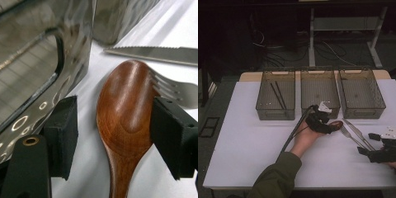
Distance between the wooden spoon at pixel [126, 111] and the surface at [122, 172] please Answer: about 3.3 centimeters
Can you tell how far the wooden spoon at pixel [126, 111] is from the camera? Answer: about 10.2 centimeters
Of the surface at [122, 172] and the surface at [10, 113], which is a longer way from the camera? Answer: the surface at [10, 113]
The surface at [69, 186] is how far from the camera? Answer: about 9.8 centimeters
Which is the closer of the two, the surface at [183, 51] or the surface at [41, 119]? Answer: the surface at [41, 119]
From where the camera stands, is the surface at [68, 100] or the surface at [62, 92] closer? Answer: the surface at [68, 100]
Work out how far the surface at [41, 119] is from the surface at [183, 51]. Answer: about 13.2 centimeters
